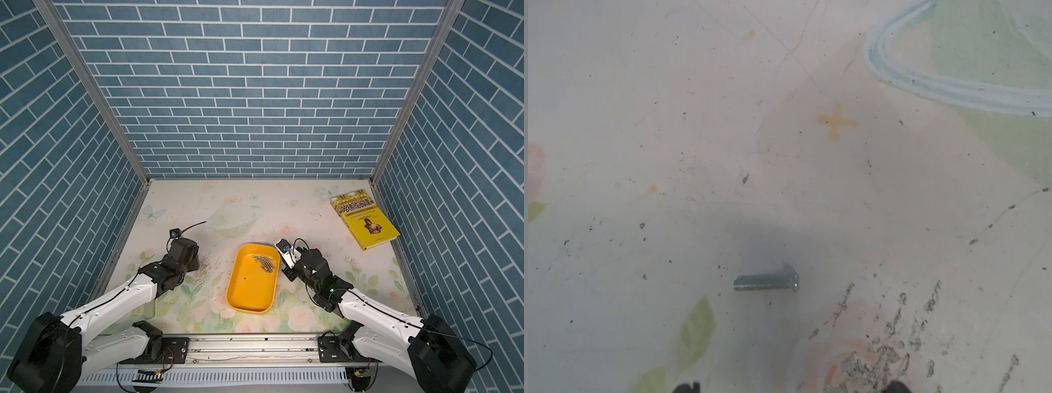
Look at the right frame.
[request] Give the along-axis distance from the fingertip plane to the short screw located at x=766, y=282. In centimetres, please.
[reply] 7.3 cm
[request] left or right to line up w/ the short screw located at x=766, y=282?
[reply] Left
